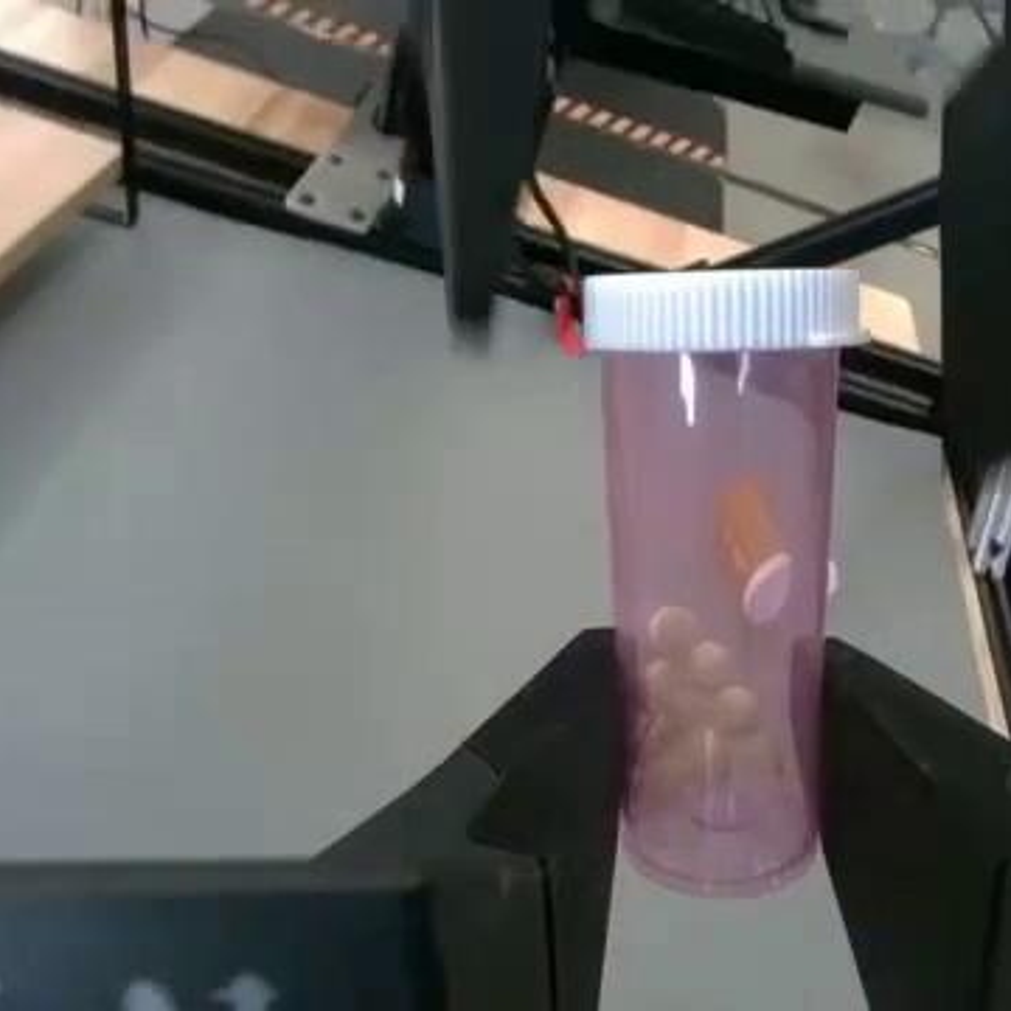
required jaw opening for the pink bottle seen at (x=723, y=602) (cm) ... 2.2
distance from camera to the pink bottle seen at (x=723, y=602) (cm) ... 9.0
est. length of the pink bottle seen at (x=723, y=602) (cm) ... 6.3
